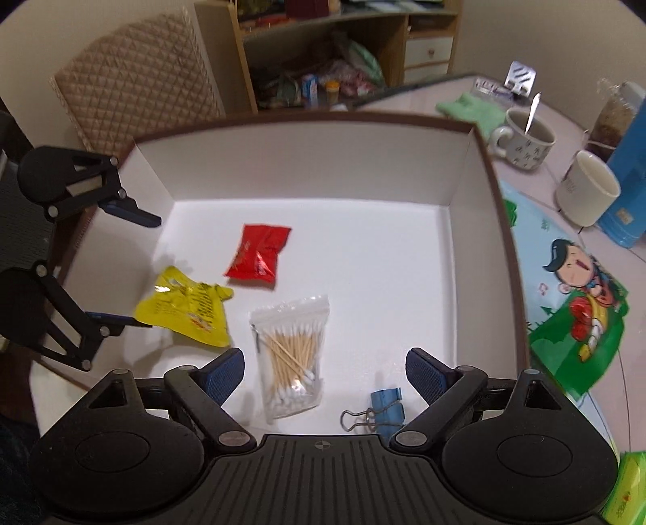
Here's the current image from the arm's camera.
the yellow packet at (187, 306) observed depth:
24.2 centimeters
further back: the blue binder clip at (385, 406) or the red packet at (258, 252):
The red packet
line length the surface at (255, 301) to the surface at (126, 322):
12.3 centimeters
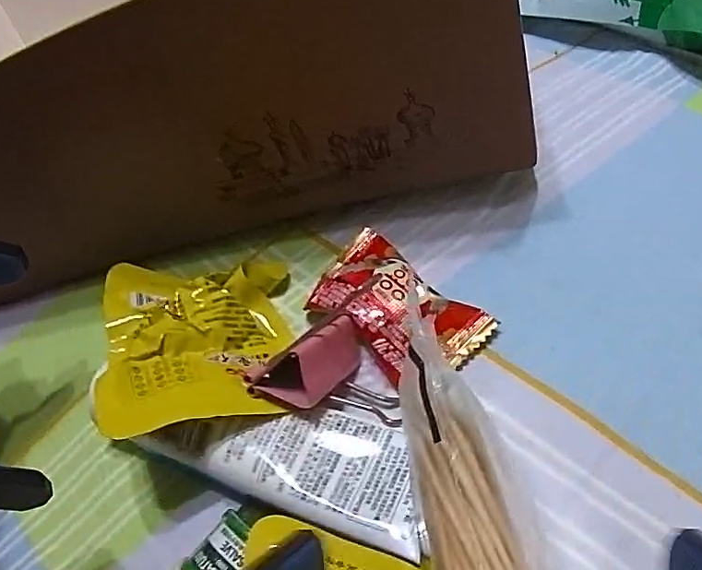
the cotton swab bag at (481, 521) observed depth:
13.9 centimeters
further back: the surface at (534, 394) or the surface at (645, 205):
The surface at (645, 205)
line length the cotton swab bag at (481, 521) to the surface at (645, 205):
17.3 centimeters
